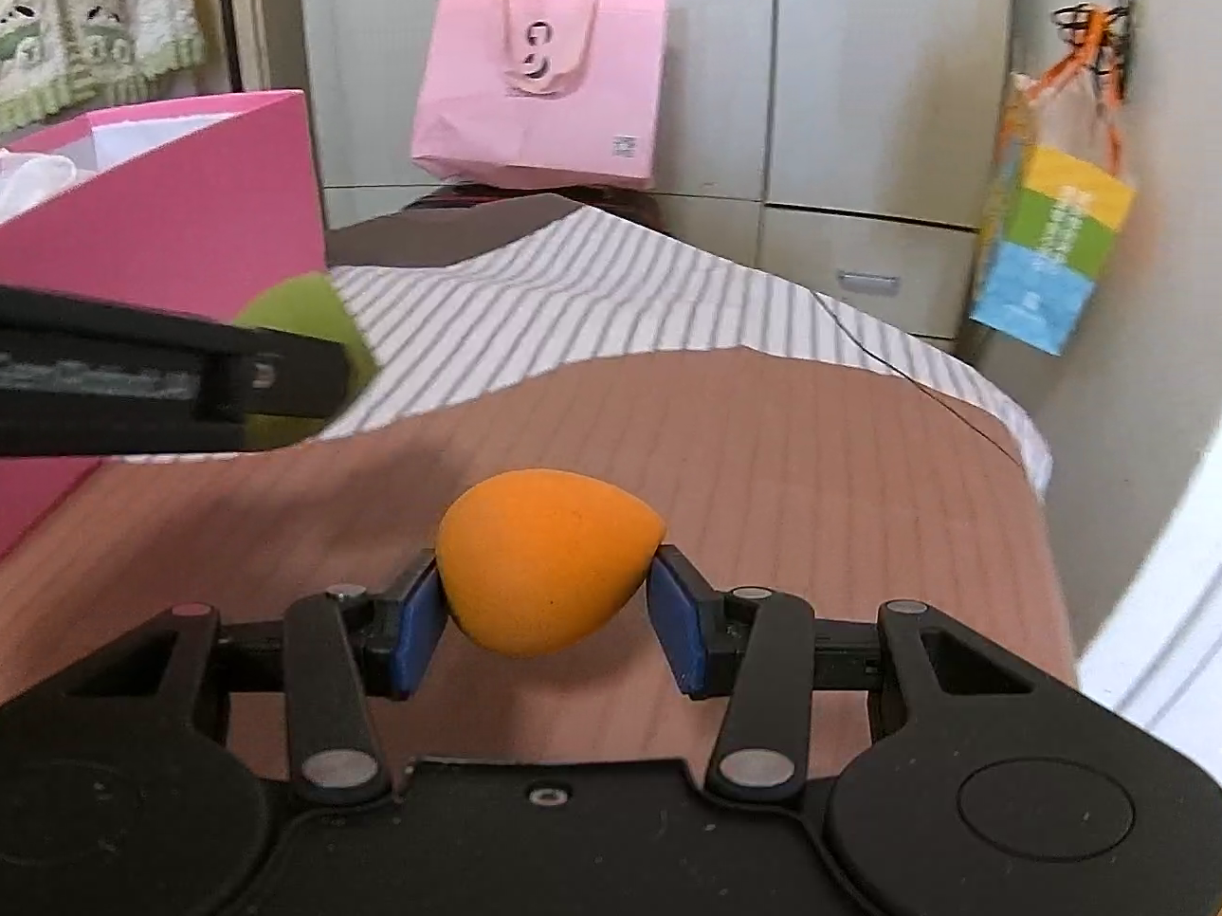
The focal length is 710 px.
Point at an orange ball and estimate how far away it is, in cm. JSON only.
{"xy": [544, 555], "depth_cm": 12.2}
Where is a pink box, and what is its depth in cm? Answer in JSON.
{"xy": [196, 208], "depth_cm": 27.8}
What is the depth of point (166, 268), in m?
0.27
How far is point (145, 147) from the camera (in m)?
0.38
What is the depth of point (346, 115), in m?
1.01
